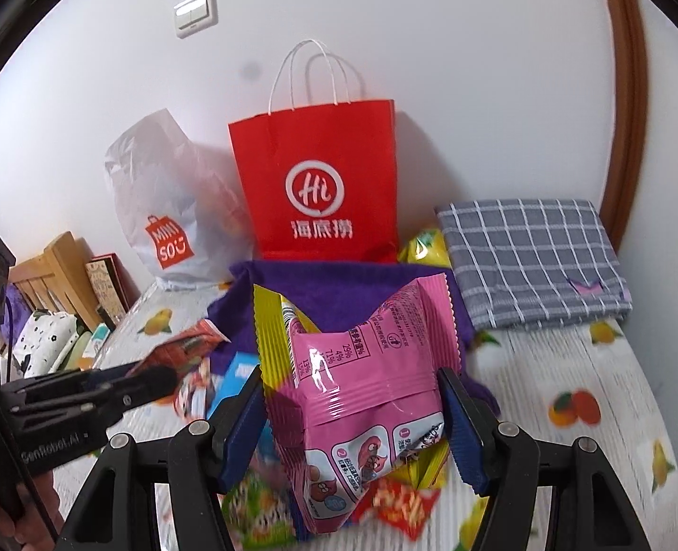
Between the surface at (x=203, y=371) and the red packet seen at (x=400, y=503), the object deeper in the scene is the surface at (x=203, y=371).
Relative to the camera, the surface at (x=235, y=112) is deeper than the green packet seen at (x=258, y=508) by 28 cm.
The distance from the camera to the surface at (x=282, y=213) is 43 cm.
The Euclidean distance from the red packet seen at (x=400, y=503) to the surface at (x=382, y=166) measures 38 cm.
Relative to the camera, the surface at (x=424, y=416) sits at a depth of 7 cm.
